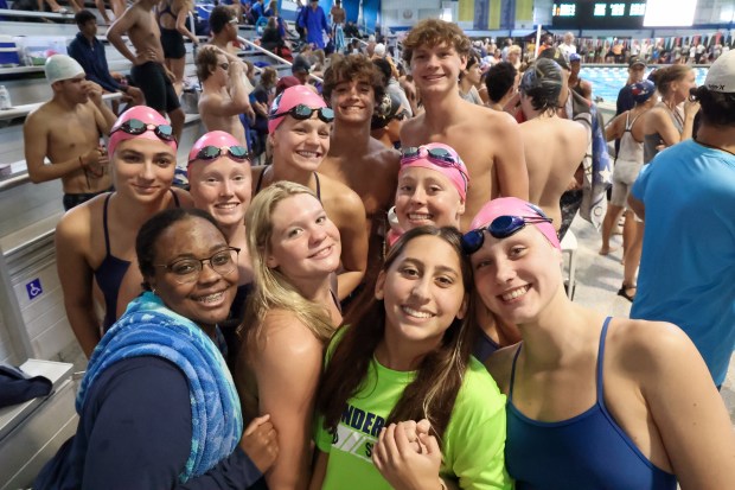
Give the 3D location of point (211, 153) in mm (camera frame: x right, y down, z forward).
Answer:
(-696, -407, 2205)

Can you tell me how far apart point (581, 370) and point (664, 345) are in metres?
0.21

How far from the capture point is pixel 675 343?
1.18 meters

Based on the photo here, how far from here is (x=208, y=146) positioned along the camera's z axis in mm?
2223

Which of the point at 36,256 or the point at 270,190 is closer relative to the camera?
the point at 270,190

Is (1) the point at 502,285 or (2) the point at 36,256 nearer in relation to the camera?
(1) the point at 502,285

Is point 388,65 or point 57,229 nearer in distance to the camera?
point 57,229

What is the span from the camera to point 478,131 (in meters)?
2.75

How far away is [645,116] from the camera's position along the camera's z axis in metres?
5.09

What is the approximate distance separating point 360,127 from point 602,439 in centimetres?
212

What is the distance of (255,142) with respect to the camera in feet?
26.2

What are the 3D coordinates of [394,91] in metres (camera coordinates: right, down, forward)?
(0.31, -1.78, 5.76)

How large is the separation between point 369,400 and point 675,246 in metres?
1.53

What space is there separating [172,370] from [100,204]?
1.32m

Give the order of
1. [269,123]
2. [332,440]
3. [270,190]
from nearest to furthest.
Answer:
[332,440]
[270,190]
[269,123]

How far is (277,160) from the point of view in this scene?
8.25 ft

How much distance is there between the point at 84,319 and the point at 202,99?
344 centimetres

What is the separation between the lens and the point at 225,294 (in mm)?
1551

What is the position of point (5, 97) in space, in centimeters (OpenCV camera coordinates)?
(-351, -142, 479)

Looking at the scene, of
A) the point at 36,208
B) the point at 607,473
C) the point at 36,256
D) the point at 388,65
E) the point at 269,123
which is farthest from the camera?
the point at 388,65

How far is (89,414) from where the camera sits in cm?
115

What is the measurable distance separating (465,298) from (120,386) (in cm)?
95

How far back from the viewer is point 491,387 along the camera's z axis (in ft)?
4.66
